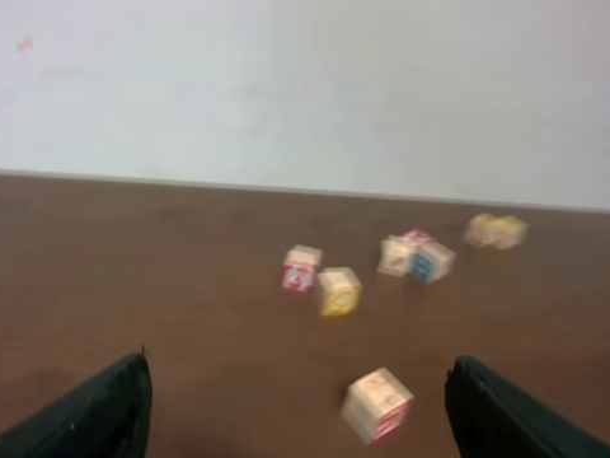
how do i move the hand so it points straight at the red-trim cube, left/right and up/down
Measure in inches.
Answer: right 2.0 / down 6.0
I'd like the distance from the camera to the red-trim cube. Measure in inches. Leave out the unit.
Answer: 10.8
